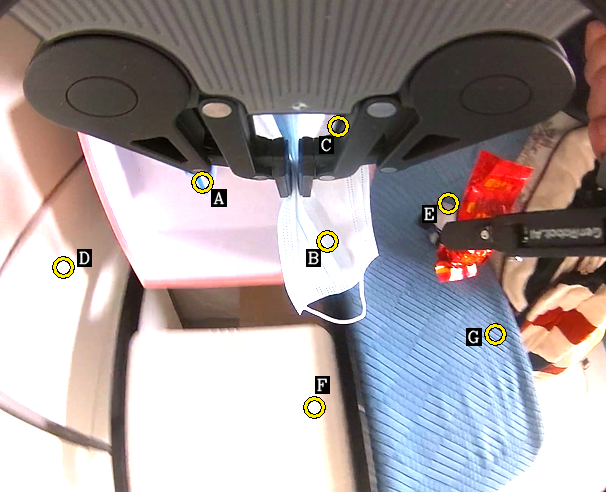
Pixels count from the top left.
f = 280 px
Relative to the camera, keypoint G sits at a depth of 42 cm.
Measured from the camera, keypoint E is 49 cm away.
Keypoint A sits 30 cm from the camera.
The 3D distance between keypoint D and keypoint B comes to 43 cm.
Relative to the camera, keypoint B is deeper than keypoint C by 11 cm.
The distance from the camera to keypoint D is 34 cm.
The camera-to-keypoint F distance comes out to 33 cm.
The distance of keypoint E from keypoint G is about 27 cm.
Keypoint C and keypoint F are 34 cm apart.
